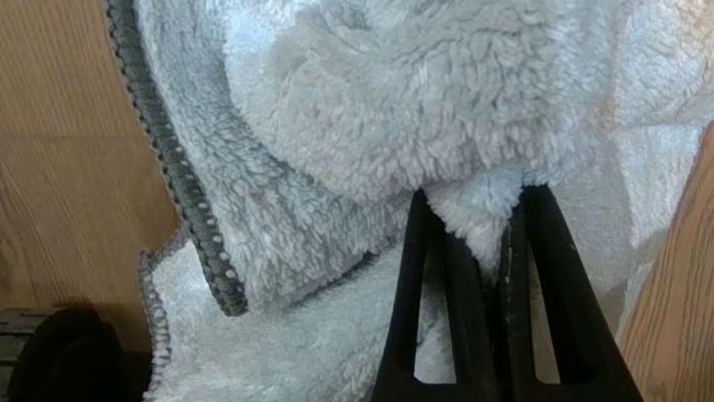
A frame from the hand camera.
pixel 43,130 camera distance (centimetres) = 49.4
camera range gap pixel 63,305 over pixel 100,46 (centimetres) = 10.0
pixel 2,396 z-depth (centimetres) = 44.6
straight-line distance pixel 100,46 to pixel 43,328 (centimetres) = 20.7
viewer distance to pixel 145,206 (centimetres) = 50.6
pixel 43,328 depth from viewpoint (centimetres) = 48.5
